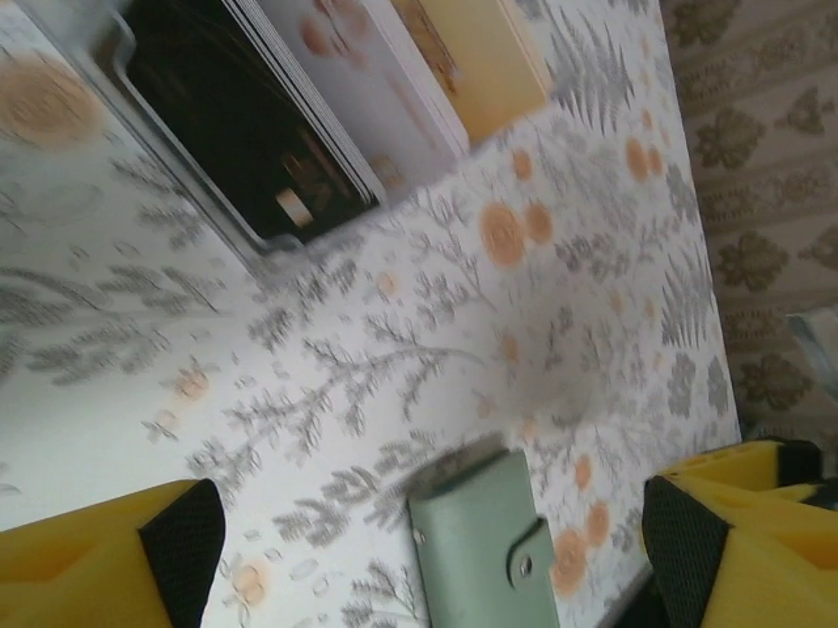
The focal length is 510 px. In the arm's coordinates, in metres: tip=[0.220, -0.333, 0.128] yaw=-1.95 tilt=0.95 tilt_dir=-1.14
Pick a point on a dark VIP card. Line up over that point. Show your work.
Dark VIP card: pixel (197, 66)
Where the gripper would land: (203, 460)
Offset right in the image ≈ -0.025 m
Offset up in the image ≈ 0.118 m
Image right, in the arm's axes = (cos(yaw), sin(yaw)) = (cos(-1.95), sin(-1.95)) = (-0.370, -0.929)
Image up, in the arm's axes = (-sin(yaw), cos(yaw)) = (0.929, -0.370)
Move = offset right · image right + offset up · image up = -0.025 · (-0.370, -0.929) + 0.118 · (0.929, -0.370) = (0.119, -0.020) m
Goal = tip + move = (0.220, -0.333) + (0.119, -0.020) = (0.339, -0.353) m
Distance to move = √(0.119² + (-0.020)²) = 0.121 m
Already lined up (within 0.02 m)? 0.121 ≥ 0.02, so no
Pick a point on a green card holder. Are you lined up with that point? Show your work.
Green card holder: pixel (485, 542)
Where the gripper would land: (203, 460)
Offset right in the image ≈ 0.124 m
Offset up in the image ≈ -0.045 m
Image right, in the arm's axes = (cos(yaw), sin(yaw)) = (cos(-1.95), sin(-1.95)) = (-0.370, -0.929)
Image up, in the arm's axes = (-sin(yaw), cos(yaw)) = (0.929, -0.370)
Move = offset right · image right + offset up · image up = 0.124 · (-0.370, -0.929) + (-0.045) · (0.929, -0.370) = (-0.088, -0.099) m
Goal = tip + move = (0.220, -0.333) + (-0.088, -0.099) = (0.132, -0.432) m
Distance to move = √((-0.088)² + (-0.099)²) = 0.132 m
Lined up (within 0.02 m)? 0.132 ≥ 0.02, so no
